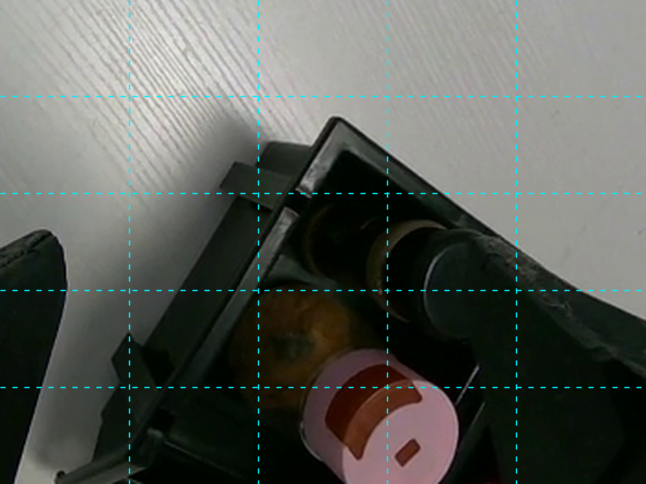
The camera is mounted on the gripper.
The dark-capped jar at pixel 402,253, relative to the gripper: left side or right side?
Easy: right.

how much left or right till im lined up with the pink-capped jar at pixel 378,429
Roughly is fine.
For the pink-capped jar at pixel 378,429: 4 centimetres right.

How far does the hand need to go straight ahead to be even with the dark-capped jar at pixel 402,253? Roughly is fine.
I'd say 6 centimetres.

